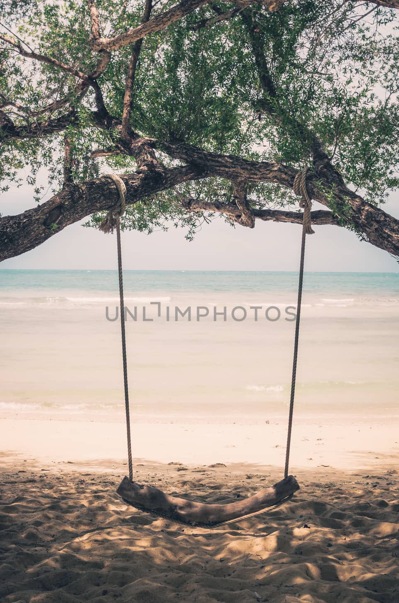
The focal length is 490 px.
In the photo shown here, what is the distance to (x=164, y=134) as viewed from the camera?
5.22 m

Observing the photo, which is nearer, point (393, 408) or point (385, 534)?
point (385, 534)

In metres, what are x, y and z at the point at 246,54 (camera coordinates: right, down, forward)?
(0.49, -2.57, 5.19)

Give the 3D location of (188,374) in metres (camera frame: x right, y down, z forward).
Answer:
(-0.27, 1.78, 11.98)

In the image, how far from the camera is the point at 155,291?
43.4 metres

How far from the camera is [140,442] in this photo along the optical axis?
7.07 m

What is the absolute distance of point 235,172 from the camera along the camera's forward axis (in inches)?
188

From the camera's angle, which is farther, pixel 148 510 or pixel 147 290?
pixel 147 290

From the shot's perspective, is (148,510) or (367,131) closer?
(148,510)

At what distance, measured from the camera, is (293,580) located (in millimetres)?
2936

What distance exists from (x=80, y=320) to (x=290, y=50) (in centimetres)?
1891

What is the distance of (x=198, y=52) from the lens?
5.28 m

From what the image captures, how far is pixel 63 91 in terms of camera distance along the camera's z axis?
514 cm

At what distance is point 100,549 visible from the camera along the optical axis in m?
3.38

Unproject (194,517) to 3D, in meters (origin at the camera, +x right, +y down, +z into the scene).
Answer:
(-0.03, 1.47, 3.34)

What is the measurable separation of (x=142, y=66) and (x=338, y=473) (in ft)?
16.5

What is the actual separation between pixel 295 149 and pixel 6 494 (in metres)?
4.28

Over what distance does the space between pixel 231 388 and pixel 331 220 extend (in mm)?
6485

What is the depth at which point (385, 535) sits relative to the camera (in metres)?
3.60

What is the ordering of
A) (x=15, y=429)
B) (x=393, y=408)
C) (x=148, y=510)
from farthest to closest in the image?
(x=393, y=408) > (x=15, y=429) > (x=148, y=510)

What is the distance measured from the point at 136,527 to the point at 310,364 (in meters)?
10.3

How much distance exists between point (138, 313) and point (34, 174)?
21606 millimetres

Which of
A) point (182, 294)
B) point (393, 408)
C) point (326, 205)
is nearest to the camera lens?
point (326, 205)
